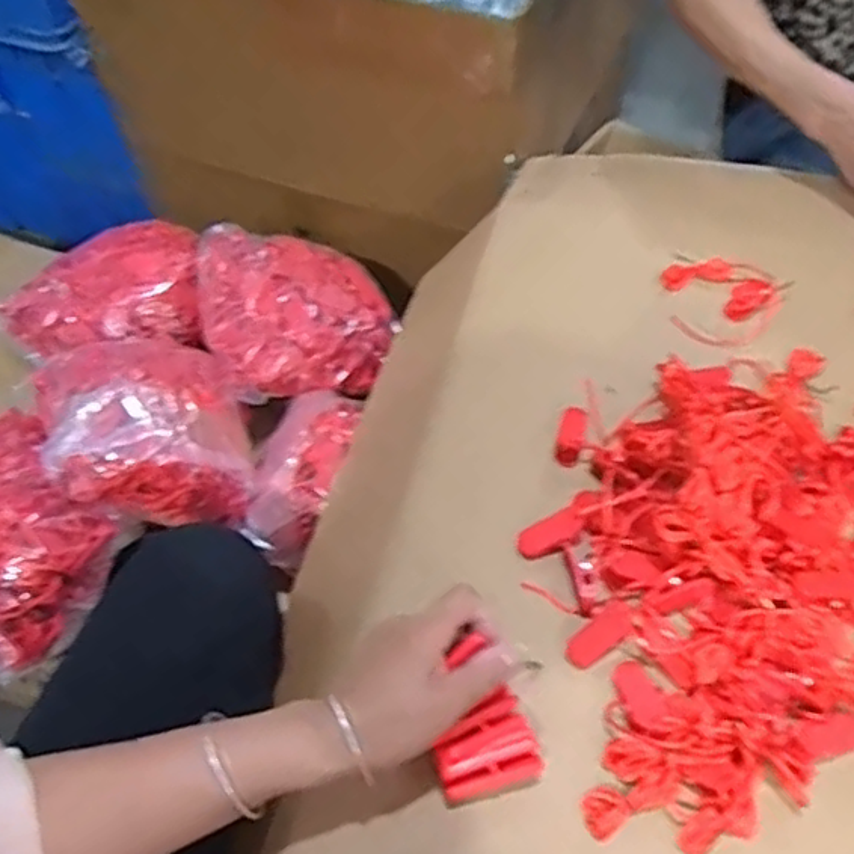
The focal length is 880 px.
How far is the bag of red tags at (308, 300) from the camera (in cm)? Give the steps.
Edge pixels: (198, 315), (396, 315)
Physical size ≈ 19.9 cm
Size in the image = 396 - 198 = 198 px
Depth = focal length · physical size / size in the image = 880 · 19.9 / 198 = 88.4 cm
